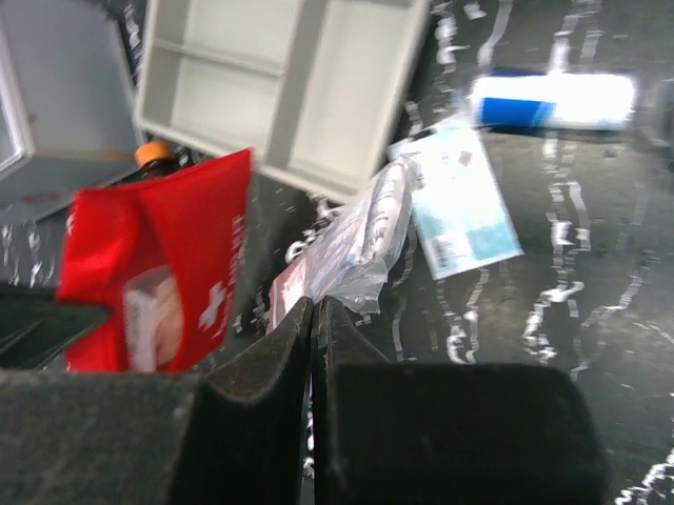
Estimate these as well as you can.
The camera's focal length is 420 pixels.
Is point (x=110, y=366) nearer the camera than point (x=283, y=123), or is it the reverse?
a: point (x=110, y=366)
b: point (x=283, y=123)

a

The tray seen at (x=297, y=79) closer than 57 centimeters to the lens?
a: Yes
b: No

a

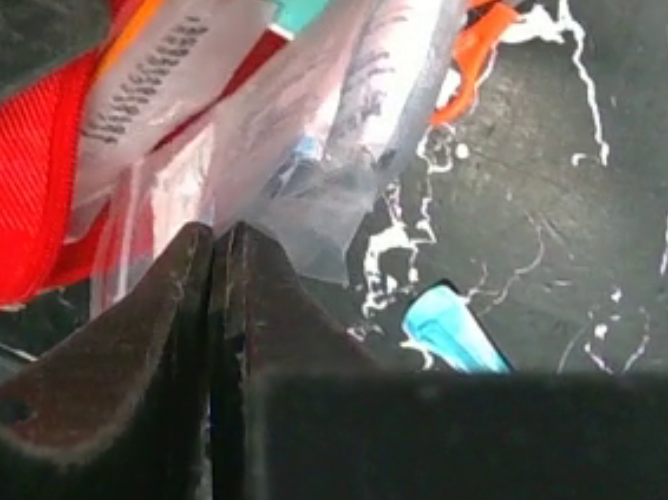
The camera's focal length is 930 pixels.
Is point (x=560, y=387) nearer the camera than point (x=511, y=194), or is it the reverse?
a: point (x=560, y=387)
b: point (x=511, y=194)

a

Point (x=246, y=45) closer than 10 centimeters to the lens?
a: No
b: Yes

a

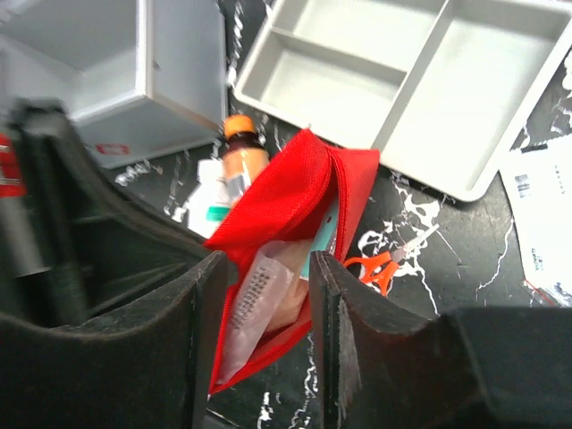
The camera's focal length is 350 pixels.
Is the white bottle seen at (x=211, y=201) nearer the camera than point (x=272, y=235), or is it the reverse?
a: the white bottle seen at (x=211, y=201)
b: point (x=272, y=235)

b

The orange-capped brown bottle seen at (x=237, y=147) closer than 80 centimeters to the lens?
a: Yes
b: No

a

